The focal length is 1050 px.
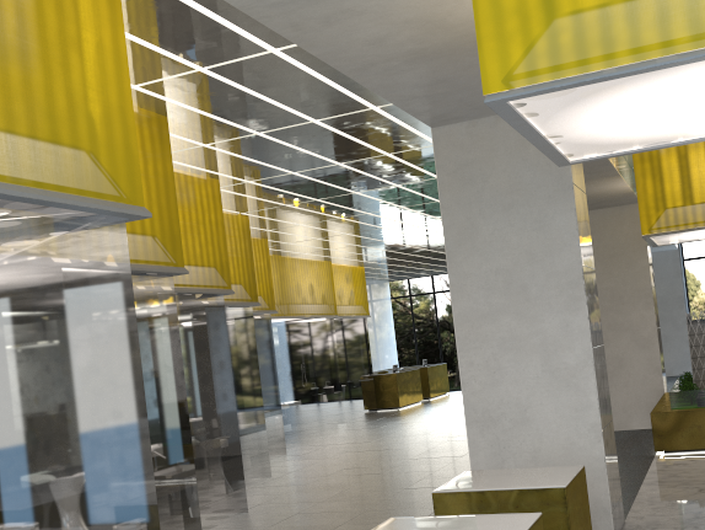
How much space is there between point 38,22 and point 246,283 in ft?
53.1

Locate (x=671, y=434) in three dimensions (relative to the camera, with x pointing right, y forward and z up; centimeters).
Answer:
(590, 2085, -324)

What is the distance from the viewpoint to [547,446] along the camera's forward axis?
13.4 meters

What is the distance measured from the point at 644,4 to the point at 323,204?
17005 millimetres

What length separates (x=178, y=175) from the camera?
17.1 m

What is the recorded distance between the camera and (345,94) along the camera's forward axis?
45.2 feet

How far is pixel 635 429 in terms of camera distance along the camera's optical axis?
1039 inches

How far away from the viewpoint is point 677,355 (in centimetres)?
4774

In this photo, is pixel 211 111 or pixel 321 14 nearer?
pixel 321 14

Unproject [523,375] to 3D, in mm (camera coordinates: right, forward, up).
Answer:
(2083, 13520, -1395)

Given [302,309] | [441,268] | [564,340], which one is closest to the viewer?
[564,340]

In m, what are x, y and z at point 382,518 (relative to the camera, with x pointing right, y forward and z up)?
(0.44, 16.31, -3.93)

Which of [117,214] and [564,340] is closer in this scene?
[117,214]

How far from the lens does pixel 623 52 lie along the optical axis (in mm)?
6779

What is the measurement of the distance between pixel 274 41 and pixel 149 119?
2.67 m

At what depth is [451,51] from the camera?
10.4 m

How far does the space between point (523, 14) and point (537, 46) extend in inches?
8.8

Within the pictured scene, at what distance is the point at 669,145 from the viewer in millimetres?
9896

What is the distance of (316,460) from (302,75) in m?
15.2

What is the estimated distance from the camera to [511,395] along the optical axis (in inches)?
534

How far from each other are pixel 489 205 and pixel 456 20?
4.55 metres

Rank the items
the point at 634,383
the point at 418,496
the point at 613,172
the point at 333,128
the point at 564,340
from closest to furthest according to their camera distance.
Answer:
the point at 564,340 → the point at 333,128 → the point at 418,496 → the point at 613,172 → the point at 634,383

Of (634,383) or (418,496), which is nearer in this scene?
(418,496)
